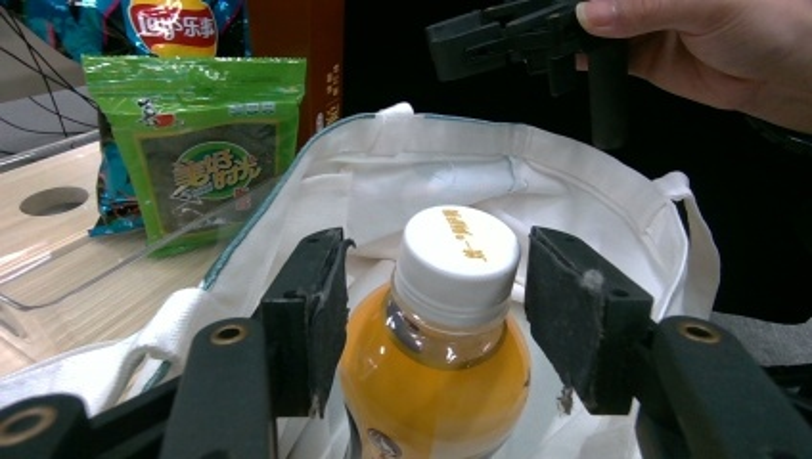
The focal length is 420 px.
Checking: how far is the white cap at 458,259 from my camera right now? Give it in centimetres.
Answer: It's about 9.8 cm away.
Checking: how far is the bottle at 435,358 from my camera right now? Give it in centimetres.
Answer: It's about 10.8 cm away.
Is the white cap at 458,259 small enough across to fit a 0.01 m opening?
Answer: no
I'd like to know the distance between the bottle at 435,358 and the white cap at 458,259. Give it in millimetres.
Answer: I get 29 mm.
